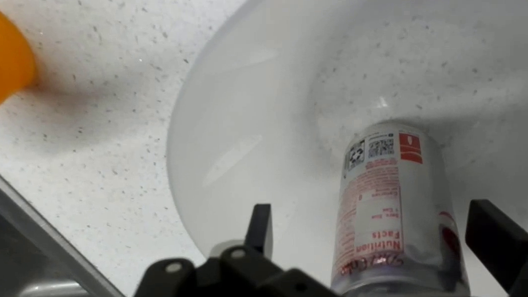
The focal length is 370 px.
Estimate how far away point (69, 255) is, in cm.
34.3
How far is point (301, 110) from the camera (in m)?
0.216
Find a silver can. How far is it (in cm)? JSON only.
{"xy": [399, 260], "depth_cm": 13.9}
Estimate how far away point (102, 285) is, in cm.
37.0
